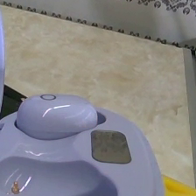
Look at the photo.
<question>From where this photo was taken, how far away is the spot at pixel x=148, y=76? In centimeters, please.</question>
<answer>I'd estimate 54.9 cm.</answer>
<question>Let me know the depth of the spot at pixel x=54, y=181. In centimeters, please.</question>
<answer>Maybe 7.2 cm.</answer>
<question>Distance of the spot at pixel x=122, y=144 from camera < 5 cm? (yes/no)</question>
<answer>no</answer>
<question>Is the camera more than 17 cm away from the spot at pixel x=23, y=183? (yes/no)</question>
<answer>no</answer>
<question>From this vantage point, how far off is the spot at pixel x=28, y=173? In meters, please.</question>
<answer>It's 0.072 m away.</answer>
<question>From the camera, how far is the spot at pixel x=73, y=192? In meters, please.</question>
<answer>The spot at pixel x=73, y=192 sits about 0.071 m away.</answer>
